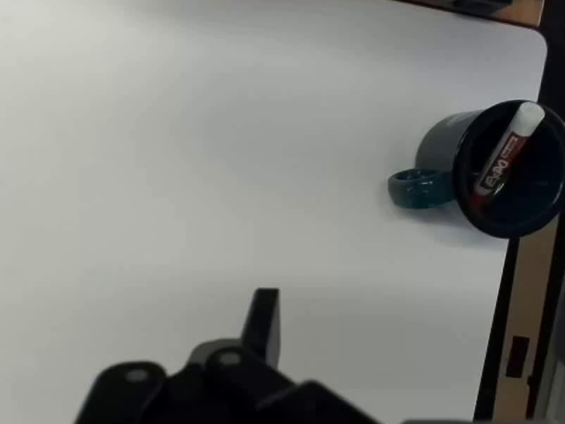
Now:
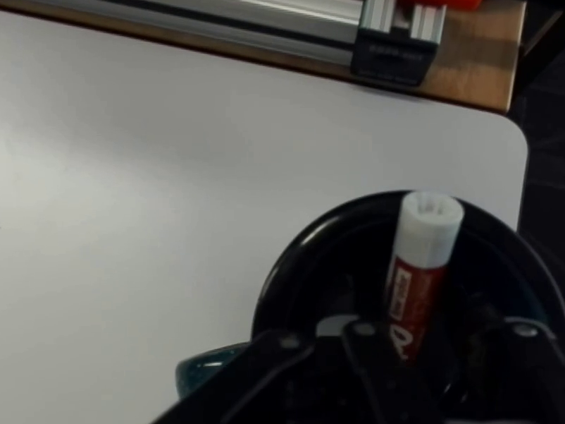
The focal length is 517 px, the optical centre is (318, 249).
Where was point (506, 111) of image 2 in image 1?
[537, 26]
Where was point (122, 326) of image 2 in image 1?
[334, 167]
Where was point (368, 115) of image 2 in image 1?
[462, 33]
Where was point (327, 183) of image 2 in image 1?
[439, 77]
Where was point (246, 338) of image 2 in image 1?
[399, 169]
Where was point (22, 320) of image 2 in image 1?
[281, 167]
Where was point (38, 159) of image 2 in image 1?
[276, 72]
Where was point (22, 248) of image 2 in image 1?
[275, 127]
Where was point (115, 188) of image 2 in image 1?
[322, 87]
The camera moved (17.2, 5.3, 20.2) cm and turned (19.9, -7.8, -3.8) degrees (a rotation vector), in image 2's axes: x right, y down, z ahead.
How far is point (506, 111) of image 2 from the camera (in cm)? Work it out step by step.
Match in image 1: (537, 26)
Lens distortion: small
Corrected for the turn = (537, 26) rotated by (-19.9, 7.8, 3.8) degrees = (613, 227)
Shift in y = 227 - 111 = 116 px
Pixels from centre = 227 - 249 = -22 px
Depth = (focal length * move down - pixels from centre * move ahead) / shift = (517 * 5.3 - (-22) * 20.2) / 116 = (2740.1 - (-444.4)) / 116 = 3184.5 / 116 = 27.5 cm
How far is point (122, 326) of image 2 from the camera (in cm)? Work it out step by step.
Match in image 1: (334, 167)
Lens distortion: small
Corrected for the turn = (334, 167) rotated by (-19.9, 7.8, 3.8) degrees = (406, 352)
Shift in x = 406 - 122 = 284 px
Pixels from centre = 406 - 318 = 88 px
Depth = (focal length * move right - pixels from centre * move ahead) / shift = (517 * 17.2 - 88 * 20.2) / 284 = (8892.4 - 1777.6) / 284 = 7114.8 / 284 = 25.1 cm
